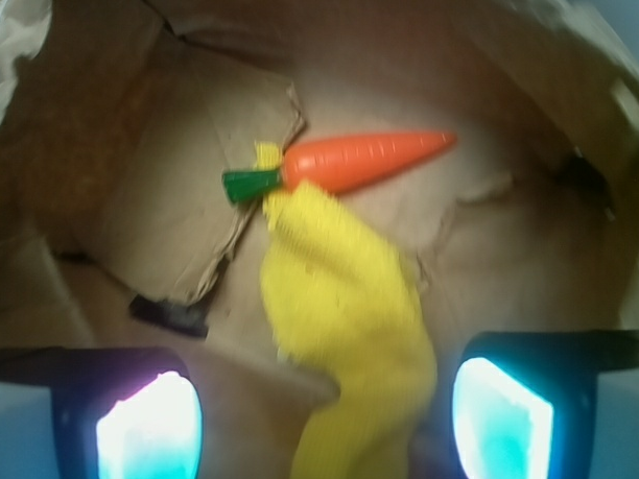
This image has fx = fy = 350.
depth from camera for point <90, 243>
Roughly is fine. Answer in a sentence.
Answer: I'd say 0.20 m.
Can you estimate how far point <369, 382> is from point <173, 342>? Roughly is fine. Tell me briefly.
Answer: Around 0.12 m, point to point.
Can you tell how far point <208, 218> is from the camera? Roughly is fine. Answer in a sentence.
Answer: It's about 0.20 m away.
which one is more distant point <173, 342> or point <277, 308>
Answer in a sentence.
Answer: It's point <173, 342>.
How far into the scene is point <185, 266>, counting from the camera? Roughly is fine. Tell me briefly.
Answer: 0.20 m.
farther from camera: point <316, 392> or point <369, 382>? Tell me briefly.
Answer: Farther: point <316, 392>
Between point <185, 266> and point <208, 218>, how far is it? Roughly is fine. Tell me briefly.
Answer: Around 0.03 m.
